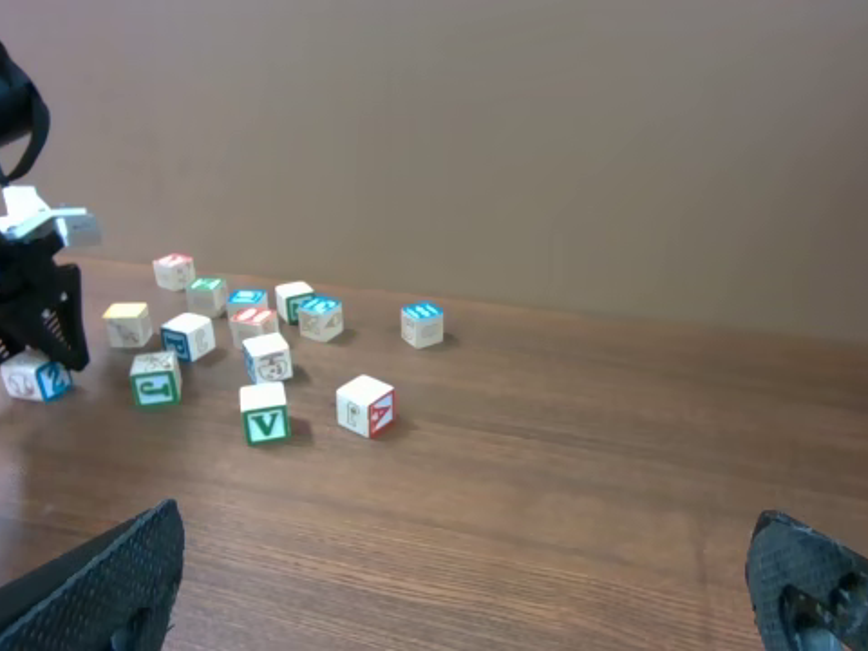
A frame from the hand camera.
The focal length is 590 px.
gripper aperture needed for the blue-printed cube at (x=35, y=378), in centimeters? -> 4.3 centimeters
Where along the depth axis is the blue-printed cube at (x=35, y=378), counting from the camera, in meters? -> 0.422 meters
